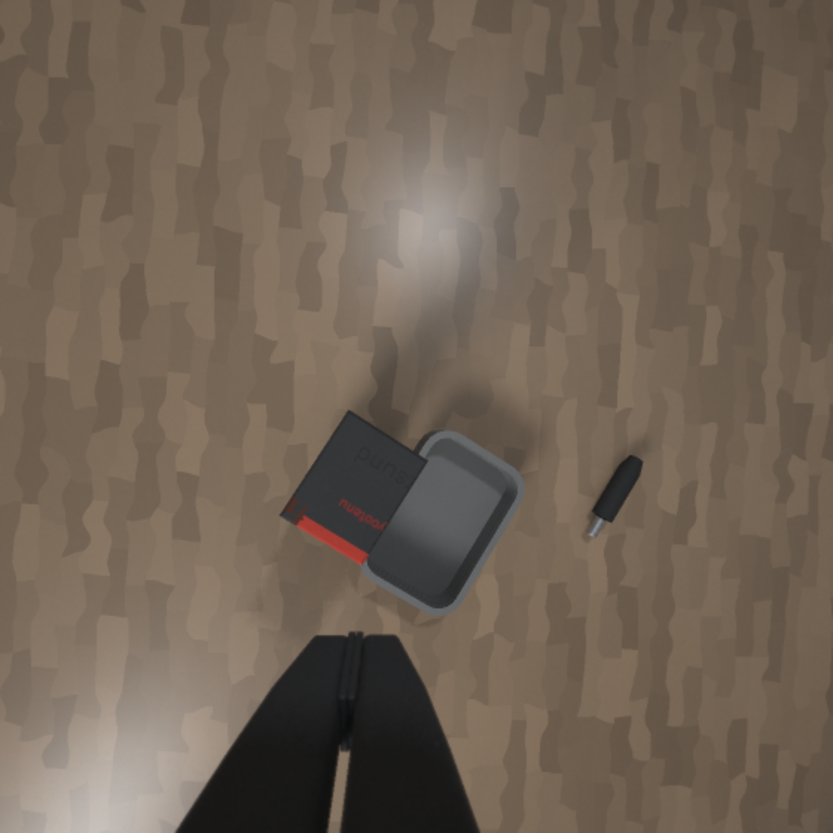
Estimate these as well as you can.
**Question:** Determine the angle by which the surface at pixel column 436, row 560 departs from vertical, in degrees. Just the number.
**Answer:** 90

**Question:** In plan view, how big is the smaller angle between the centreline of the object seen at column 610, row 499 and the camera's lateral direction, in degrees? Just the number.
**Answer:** 57

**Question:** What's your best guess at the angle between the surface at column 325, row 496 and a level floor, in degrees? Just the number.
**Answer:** 0

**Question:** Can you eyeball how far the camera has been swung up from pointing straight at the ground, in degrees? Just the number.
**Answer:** 8

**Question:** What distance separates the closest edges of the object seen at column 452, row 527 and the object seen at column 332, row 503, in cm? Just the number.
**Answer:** 1

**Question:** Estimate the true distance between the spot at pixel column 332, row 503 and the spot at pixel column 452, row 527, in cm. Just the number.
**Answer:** 12

